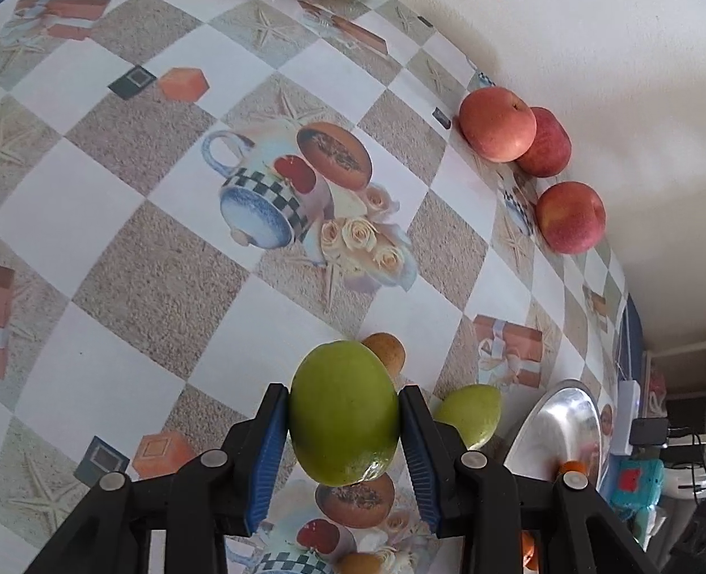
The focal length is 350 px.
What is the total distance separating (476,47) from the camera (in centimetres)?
33.3

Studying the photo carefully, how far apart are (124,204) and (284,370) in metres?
0.114

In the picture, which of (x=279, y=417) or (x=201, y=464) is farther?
(x=279, y=417)

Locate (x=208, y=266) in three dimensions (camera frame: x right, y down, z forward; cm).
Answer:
(-6.8, -1.0, 15.6)

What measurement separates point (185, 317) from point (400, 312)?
0.400 feet

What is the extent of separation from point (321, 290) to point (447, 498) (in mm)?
134

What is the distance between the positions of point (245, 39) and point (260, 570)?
32.1 centimetres

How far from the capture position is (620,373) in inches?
16.61

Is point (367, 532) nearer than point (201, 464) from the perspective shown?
No

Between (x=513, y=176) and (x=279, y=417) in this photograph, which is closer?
(x=279, y=417)

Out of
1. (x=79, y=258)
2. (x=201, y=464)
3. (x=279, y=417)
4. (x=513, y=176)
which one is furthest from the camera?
(x=513, y=176)

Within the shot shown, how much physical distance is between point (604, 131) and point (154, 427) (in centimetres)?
53.4

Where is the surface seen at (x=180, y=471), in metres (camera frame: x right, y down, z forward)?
(-0.039, 0.042, 0.064)

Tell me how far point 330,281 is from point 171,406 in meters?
0.104

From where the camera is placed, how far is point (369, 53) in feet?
0.816

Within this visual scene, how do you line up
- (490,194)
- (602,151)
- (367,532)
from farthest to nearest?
(602,151) → (490,194) → (367,532)

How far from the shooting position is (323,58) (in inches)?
8.57

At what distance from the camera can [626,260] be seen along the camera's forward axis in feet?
1.527

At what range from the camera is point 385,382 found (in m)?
0.106

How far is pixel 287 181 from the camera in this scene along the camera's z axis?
18.4cm

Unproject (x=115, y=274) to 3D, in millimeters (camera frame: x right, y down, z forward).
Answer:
(-107, -7, 131)

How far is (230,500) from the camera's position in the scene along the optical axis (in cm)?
6.2

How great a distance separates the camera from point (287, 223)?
0.181 meters
